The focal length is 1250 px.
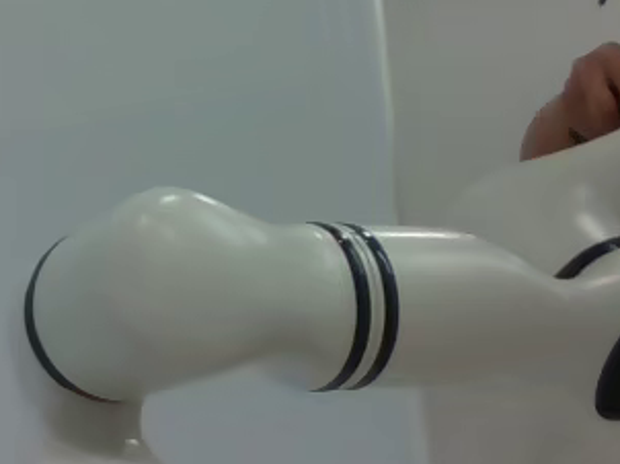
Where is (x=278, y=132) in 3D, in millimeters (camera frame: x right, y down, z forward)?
(-25, -79, 991)

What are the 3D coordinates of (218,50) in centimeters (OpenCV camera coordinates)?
(-7.3, -14.8, 100.8)

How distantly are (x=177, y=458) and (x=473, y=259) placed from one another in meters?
0.434

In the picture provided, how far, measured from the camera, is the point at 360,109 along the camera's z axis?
0.992 meters

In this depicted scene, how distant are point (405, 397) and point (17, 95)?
393mm

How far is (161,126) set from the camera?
3.273ft

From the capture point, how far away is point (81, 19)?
1021 millimetres

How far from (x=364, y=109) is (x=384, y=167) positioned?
5.0cm

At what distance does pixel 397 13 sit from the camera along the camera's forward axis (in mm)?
2158

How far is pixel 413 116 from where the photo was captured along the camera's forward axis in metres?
2.116

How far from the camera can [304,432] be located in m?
0.943

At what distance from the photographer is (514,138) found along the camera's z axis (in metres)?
2.066

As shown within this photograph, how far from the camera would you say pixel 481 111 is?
2088 millimetres

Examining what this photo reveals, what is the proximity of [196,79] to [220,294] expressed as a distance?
52.5 cm

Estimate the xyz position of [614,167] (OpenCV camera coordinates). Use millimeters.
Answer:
(153, -34, 660)

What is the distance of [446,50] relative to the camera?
6.970 ft

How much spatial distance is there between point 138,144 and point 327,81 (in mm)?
159
